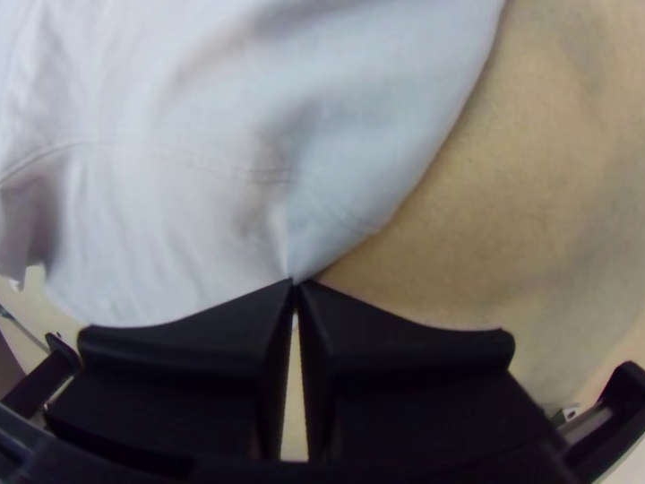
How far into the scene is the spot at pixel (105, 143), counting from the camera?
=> I'd say 10.5 cm.
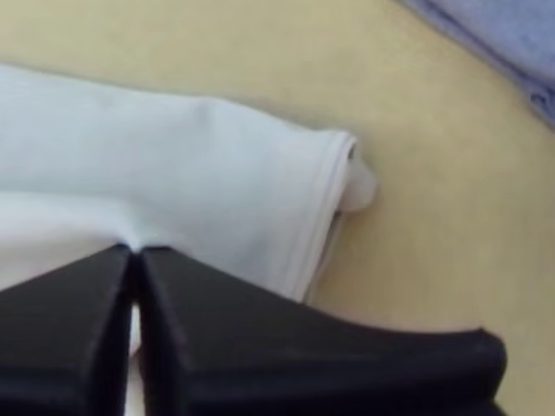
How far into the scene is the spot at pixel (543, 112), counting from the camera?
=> I'd say 25.9 cm.
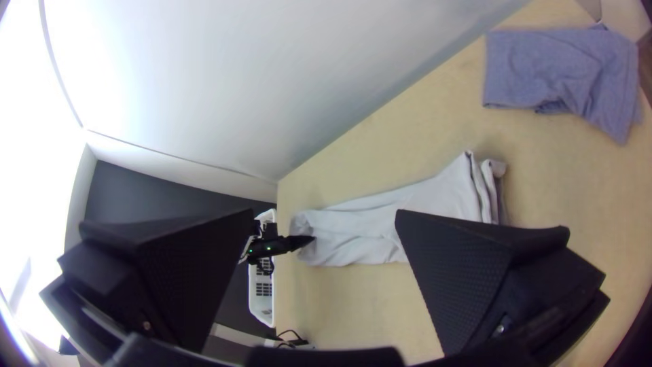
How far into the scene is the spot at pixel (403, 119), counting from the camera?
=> I'd say 51.7 cm.
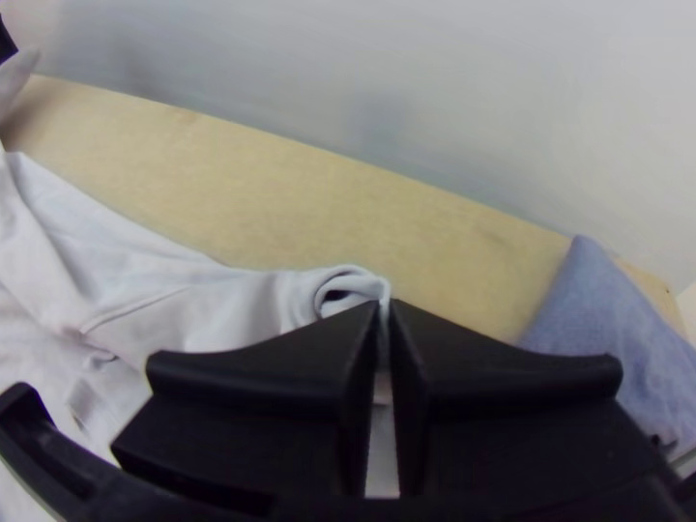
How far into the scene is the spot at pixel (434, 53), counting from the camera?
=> I'd say 29.3 cm.
